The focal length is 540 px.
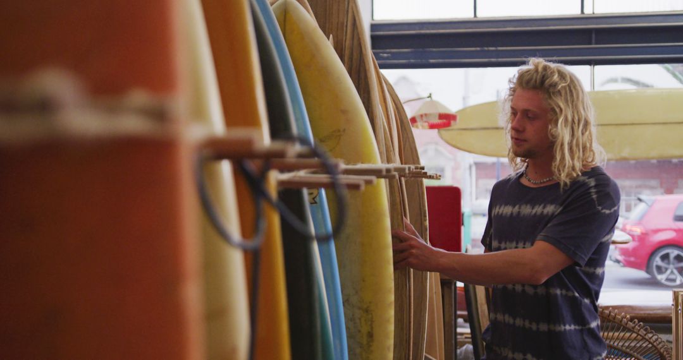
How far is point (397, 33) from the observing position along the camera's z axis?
203 inches

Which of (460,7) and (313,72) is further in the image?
(460,7)

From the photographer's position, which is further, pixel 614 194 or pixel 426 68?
pixel 426 68

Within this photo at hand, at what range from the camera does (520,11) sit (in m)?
5.09

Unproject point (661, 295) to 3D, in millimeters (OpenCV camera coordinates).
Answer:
(2432, 881, 4113)

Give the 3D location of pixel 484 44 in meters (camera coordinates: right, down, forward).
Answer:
(1.33, -1.26, 5.03)

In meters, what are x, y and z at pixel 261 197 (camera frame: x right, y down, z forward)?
(-0.04, 0.01, 0.29)

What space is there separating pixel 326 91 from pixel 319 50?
0.07m

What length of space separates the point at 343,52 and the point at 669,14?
4.86 meters

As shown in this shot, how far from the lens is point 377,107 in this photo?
3.68ft

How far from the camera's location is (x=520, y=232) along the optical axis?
1.69 meters

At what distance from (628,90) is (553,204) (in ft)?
11.8

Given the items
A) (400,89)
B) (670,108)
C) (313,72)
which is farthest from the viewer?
(400,89)

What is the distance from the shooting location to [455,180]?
526cm

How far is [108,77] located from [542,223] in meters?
1.57

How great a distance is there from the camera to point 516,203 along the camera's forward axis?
1.72m

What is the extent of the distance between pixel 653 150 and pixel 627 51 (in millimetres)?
1002

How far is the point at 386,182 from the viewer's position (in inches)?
47.1

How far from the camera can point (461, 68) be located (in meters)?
5.16

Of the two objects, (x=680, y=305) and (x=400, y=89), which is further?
(x=400, y=89)

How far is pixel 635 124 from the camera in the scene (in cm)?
448

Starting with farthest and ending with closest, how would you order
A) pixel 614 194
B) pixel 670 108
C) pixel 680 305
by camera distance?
pixel 670 108
pixel 680 305
pixel 614 194

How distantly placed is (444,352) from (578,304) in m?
0.75
